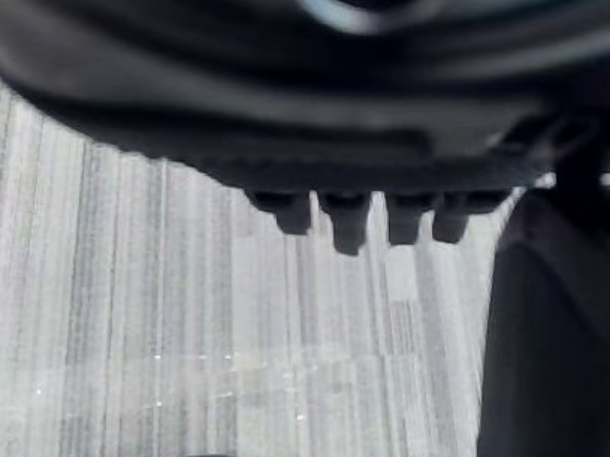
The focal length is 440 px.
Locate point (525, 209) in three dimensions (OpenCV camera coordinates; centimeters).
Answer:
(3.2, -0.3, 6.1)

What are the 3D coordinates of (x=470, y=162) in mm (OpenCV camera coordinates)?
(22, -9, 59)

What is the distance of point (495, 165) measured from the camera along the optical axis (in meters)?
0.060

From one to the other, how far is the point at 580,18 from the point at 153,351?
0.612 meters

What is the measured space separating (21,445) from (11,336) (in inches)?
4.91

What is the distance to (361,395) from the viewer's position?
597mm

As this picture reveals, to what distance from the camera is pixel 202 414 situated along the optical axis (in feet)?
1.865

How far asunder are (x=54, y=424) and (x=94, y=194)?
0.942 feet

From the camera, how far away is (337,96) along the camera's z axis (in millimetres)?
51

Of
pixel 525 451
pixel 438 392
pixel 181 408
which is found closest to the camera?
pixel 525 451

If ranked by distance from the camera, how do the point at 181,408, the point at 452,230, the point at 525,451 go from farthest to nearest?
the point at 181,408 > the point at 452,230 > the point at 525,451

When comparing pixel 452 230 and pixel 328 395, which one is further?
pixel 328 395

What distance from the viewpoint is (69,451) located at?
0.542 meters

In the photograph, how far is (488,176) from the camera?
0.064 m

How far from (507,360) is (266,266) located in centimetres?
59.0

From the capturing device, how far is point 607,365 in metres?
0.045

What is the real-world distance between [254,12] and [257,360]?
23.15 inches

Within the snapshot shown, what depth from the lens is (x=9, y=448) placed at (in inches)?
21.15

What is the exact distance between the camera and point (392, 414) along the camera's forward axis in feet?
1.947

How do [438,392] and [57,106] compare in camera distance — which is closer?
[57,106]

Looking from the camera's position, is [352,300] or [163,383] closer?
[163,383]

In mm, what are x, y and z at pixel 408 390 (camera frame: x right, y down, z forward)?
(148, 235, 608)

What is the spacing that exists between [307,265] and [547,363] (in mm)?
604
